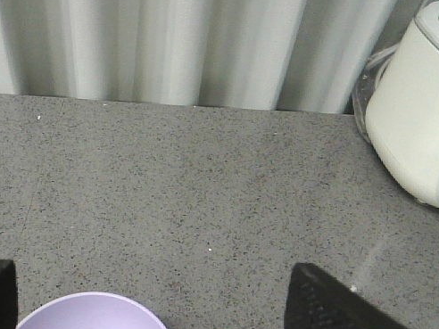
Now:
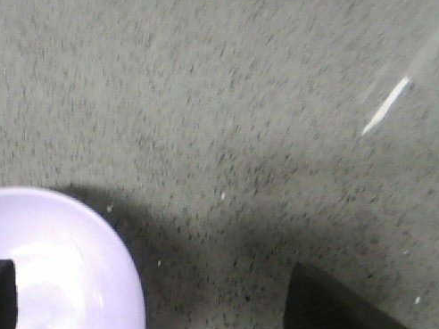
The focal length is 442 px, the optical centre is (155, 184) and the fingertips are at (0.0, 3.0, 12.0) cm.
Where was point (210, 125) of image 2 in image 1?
[219, 280]
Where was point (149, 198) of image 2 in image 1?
[176, 324]
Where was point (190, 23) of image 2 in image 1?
[207, 215]
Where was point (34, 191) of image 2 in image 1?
[103, 293]
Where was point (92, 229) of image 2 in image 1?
[144, 327]
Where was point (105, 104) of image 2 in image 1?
[149, 258]
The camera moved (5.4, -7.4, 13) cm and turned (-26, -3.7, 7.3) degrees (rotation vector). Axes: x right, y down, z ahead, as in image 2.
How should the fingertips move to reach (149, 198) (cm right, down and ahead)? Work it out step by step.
In image 1: (176, 324)
Lens distortion: small
Without the rotation = (176, 324) rotated by (26, 3.7, -7.3) degrees = (208, 114)
Shift in y = 114 − 198 = -84 px
Pixels from centre = 114 − 184 = -70 px
Depth = (focal length × move down − pixels from centre × move ahead) / shift = (442 × (-7.4) − (-70) × 13) / (-84) = (-3270.8 − (-910)) / (-84) = -2360.8 / (-84) = 28.1 cm
Right of the camera = (x − centre x) × depth / focal length = (149 − 155) × 28.1 / 442 = -0.4 cm
Down from the camera = (y − centre y) × depth / focal length = (198 − 184) × 28.1 / 442 = 0.9 cm
From the fingertips = (right, down, depth) − fingertips = (-0.4, 0.9, 28.1) − (0.0, 3.0, 12.0) = (-0.4, -2.1, 16.1) cm
If I closed now, would that point be between the fingertips? no
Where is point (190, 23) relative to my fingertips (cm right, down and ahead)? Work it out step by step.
In image 1: (207, 215)
Lens distortion: small
Without the rotation = (207, 215) rotated by (26, 3.7, -7.3) degrees = (232, -5)
Shift in x = 232 − 190 = 42 px
Pixels from centre = 232 − 155 = 77 px
Depth = (focal length × move right − pixels from centre × move ahead) / shift = (442 × 5.4 − 77 × 13) / 42 = (2386.8 − 1001) / 42 = 1385.8 / 42 = 33.0 cm
Right of the camera = (x − centre x) × depth / focal length = (190 − 155) × 33.0 / 442 = 2.6 cm
Down from the camera = (y − centre y) × depth / focal length = (23 − 184) × 33.0 / 442 = -12.0 cm
From the fingertips = (right, down, depth) − fingertips = (2.6, -12.0, 33.0) − (0.0, 3.0, 12.0) = (2.6, -15.0, 21.0) cm
If I closed now, would that point be between the fingertips? no
